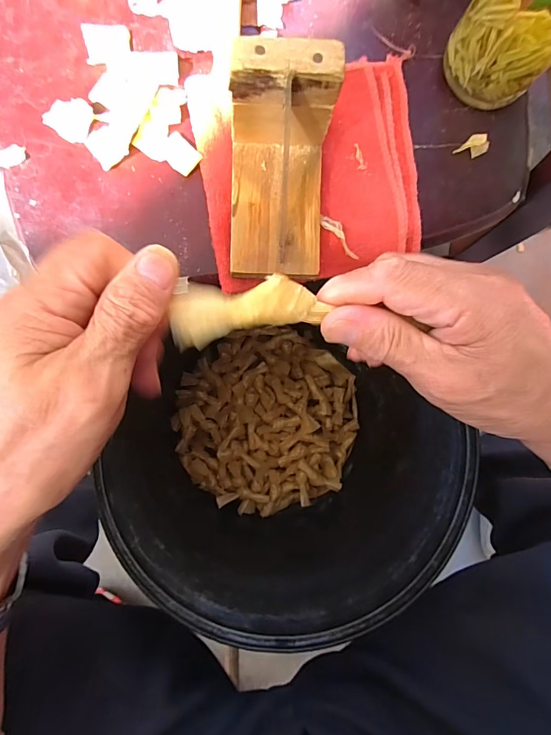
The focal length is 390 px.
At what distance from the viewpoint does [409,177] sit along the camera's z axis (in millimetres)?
287

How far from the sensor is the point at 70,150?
0.890 feet

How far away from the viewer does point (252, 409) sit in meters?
0.554

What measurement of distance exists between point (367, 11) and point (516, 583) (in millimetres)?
455

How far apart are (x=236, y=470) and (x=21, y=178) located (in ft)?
1.375

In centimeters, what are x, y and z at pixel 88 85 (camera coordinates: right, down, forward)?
(-13.1, -19.7, 27.3)

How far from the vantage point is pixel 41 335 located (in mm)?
137

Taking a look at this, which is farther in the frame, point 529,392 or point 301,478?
point 301,478

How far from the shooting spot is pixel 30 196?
268 millimetres

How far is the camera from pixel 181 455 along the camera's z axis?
555 mm

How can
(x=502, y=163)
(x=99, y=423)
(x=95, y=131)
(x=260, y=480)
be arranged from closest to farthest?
(x=99, y=423), (x=95, y=131), (x=502, y=163), (x=260, y=480)

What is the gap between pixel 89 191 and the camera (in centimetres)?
27.2

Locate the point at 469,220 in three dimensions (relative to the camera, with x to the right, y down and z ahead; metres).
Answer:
(0.147, -0.111, 0.294)

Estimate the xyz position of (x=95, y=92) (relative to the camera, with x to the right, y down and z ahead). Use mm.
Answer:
(-126, -192, 271)

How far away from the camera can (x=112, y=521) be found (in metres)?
0.312

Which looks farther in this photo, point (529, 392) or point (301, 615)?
point (301, 615)

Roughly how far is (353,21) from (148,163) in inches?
7.42

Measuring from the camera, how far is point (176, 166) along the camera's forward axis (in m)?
0.274

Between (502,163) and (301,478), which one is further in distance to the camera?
(301,478)

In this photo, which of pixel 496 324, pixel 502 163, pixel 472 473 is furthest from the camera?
pixel 472 473

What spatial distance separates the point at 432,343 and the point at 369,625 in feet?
0.865

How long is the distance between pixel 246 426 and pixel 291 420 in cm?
6.6

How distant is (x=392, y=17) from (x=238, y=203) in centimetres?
19.6
